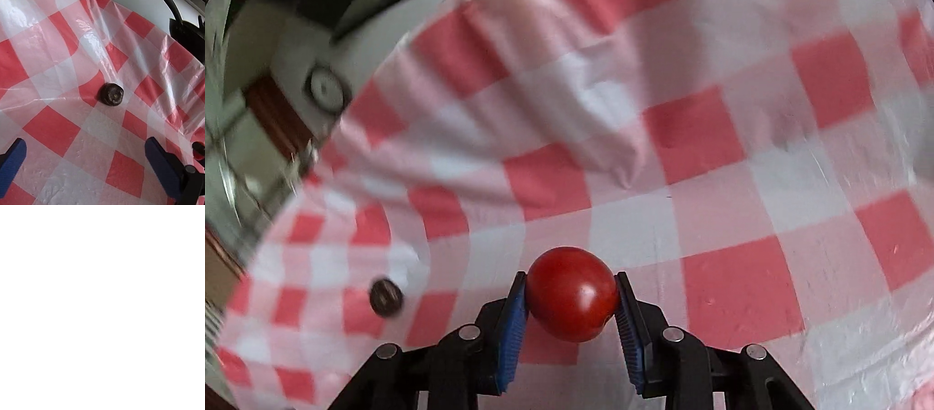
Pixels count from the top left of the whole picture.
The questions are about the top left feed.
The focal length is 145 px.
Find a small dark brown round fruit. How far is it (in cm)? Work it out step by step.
Position in the image: (111, 94)
Endpoints: (107, 105), (113, 83)
Apparent size = sqrt((113 - 107)^2 + (105 - 83)^2) = 23 px
True size ≈ 4.1 cm
Distance = focal length * true size / apparent size = 145 * 4.1 / 23 = 25.8 cm
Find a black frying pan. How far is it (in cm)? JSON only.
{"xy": [191, 38], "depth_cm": 39.2}
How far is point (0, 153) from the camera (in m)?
0.115
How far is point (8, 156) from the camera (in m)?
0.078
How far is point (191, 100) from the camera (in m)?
0.284
